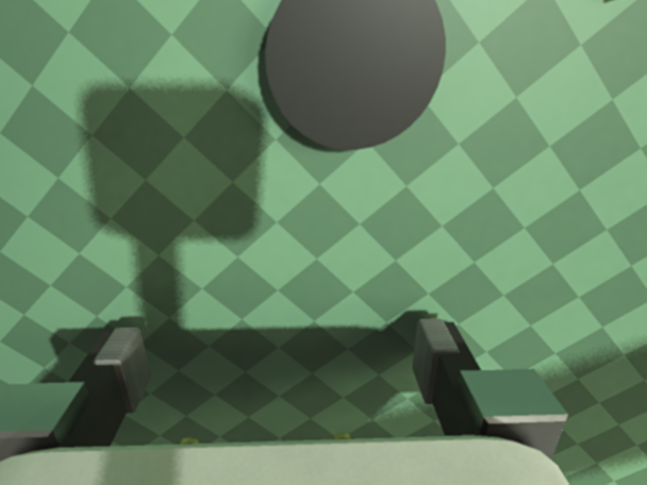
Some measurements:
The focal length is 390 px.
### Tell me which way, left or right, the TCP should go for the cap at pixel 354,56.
Right.

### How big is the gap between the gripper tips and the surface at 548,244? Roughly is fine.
10 cm.

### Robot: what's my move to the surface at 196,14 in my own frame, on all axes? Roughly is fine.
Left by 2 cm, up by 11 cm and forward by 1 cm.

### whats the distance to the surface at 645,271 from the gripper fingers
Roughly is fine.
13 cm.

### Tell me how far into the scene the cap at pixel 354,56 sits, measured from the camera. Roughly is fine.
9 cm.

